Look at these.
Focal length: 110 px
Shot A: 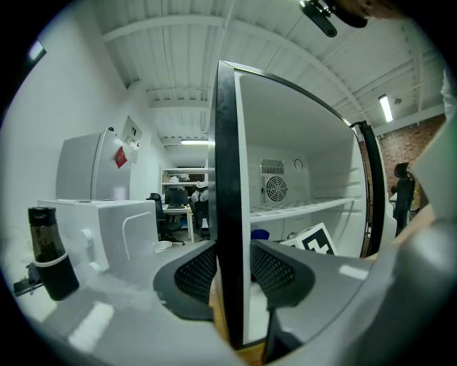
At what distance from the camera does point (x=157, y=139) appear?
8 ft
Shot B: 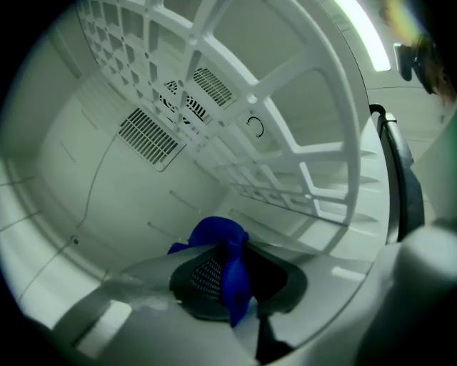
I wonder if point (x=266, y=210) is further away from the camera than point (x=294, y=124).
no
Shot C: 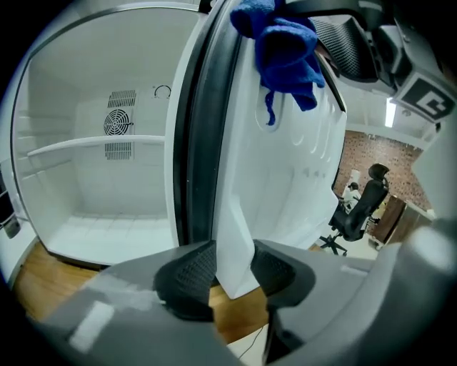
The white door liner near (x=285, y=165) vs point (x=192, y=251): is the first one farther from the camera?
yes
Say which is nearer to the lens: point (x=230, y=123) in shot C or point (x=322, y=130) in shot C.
point (x=230, y=123) in shot C
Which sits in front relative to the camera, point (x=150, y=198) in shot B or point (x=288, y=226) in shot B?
point (x=288, y=226) in shot B
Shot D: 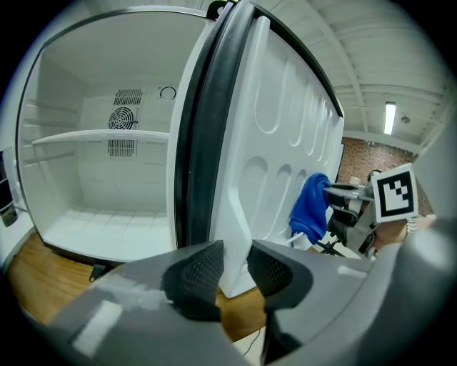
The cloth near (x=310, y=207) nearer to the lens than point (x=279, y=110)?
no
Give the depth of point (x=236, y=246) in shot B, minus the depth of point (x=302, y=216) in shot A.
-1 ft
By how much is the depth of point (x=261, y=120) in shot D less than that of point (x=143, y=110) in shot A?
4 ft
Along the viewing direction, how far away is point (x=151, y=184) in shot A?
7 ft
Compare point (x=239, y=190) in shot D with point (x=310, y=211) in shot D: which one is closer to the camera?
point (x=239, y=190) in shot D
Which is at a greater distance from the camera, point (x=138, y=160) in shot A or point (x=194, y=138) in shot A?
point (x=194, y=138) in shot A
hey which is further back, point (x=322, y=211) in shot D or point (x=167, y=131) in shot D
point (x=167, y=131) in shot D
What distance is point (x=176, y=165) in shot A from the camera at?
12 ft
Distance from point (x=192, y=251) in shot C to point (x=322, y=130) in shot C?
1 ft
